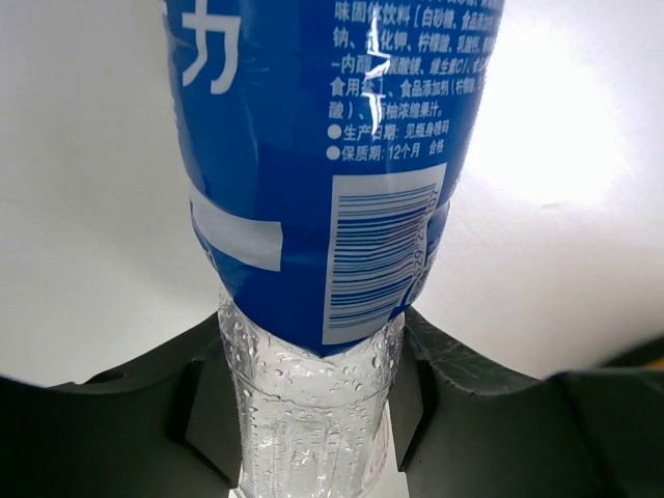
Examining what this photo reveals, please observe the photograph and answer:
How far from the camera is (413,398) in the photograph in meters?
0.085

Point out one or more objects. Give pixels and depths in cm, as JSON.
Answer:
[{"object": "blue label", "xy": [312, 156], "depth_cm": 5.9}]

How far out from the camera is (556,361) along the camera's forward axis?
26.1 cm

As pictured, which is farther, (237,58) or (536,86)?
(536,86)

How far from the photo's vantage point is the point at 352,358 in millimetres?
88

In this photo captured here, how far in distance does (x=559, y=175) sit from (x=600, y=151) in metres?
0.022

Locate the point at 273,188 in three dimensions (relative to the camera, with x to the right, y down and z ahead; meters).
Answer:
(-0.010, -0.010, 0.063)

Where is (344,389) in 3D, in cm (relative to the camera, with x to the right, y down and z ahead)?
(0.2, 3.1, 9.2)

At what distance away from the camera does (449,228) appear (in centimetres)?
21.9

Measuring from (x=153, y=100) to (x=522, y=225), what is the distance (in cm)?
19.6

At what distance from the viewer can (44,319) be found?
0.236m

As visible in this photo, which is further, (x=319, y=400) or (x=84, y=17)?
(x=84, y=17)

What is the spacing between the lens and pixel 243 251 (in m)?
0.071

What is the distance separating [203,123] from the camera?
6.3 centimetres

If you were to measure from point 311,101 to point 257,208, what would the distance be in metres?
0.019

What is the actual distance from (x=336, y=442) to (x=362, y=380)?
2.0cm

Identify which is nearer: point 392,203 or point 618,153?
point 392,203

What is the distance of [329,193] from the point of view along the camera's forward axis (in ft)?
0.205
